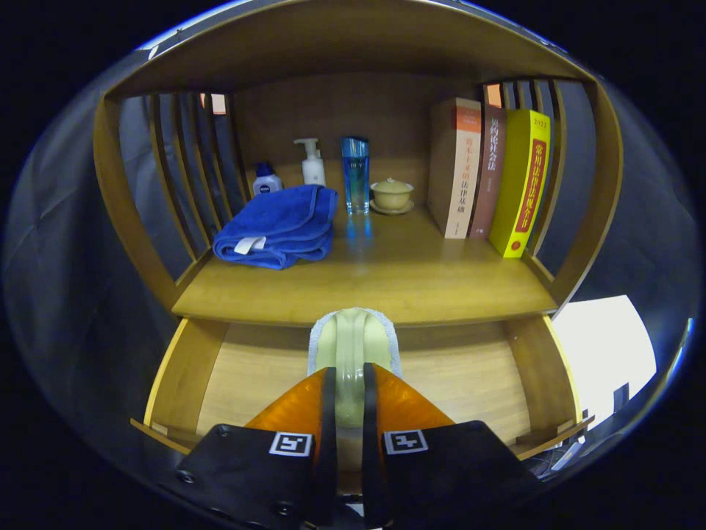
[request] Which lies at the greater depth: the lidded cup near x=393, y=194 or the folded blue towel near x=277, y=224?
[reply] The lidded cup
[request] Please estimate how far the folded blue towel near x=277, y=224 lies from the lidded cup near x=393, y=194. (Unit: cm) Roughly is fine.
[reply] About 22 cm
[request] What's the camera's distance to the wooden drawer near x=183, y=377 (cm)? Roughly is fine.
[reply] About 23 cm
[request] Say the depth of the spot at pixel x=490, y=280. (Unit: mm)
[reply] About 292 mm
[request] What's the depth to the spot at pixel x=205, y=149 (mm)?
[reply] About 324 mm
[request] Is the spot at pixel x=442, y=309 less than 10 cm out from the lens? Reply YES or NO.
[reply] NO
